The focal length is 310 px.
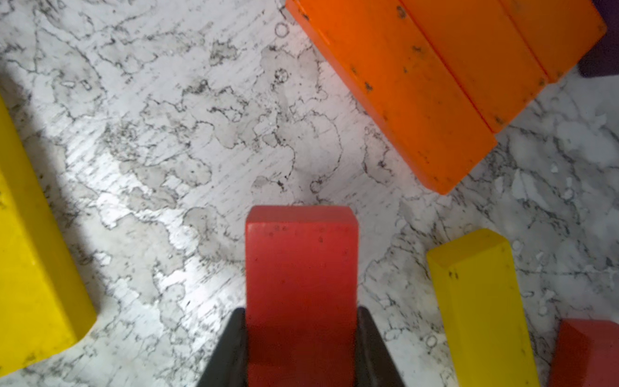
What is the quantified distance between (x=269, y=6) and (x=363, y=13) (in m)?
0.04

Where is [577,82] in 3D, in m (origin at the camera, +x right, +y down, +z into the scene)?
(0.117, -0.046, 0.136)

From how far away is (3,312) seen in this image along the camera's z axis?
0.338 ft

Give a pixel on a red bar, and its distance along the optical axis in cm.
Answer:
(300, 254), 8.2 cm

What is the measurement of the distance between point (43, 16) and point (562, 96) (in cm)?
20.5

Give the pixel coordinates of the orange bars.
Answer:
(445, 25)

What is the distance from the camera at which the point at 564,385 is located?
0.523 feet

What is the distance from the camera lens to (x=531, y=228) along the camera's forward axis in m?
0.15

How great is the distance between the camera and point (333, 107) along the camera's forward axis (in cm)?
12.1

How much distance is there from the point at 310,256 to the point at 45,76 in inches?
4.25

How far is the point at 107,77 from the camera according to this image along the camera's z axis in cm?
10.6

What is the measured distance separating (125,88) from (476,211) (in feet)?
0.49

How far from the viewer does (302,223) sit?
80 mm

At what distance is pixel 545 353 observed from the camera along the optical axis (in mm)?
162

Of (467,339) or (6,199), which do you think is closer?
(6,199)

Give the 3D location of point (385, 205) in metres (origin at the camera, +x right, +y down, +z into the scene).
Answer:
(0.031, 0.004, 0.133)

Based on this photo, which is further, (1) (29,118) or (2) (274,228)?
(1) (29,118)

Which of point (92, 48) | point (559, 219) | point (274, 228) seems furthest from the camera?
point (559, 219)

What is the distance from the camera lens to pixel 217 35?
10.9cm
